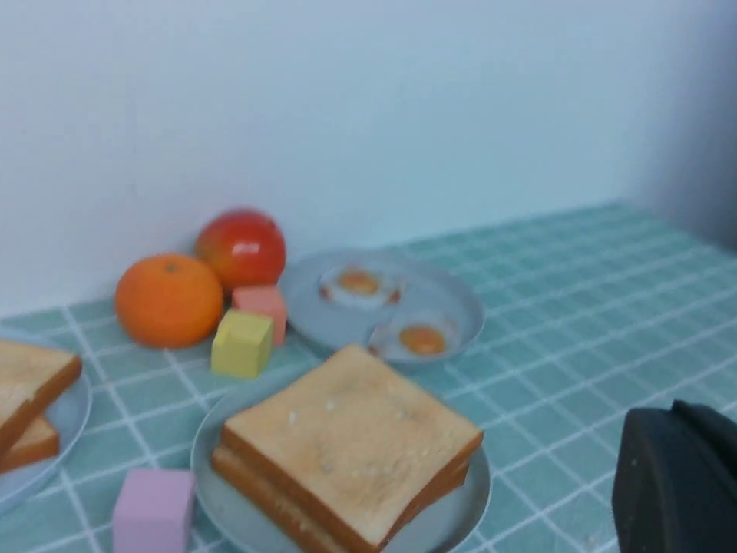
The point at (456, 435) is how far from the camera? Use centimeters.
42.9 centimeters
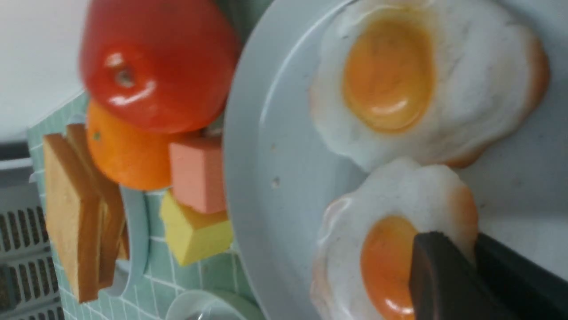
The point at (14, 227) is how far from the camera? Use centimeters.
87.7 centimeters
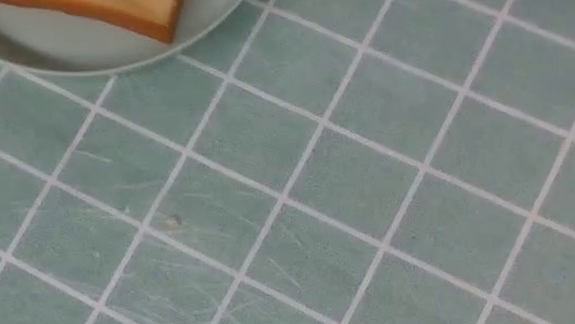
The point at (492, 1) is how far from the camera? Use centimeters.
46.5 centimeters
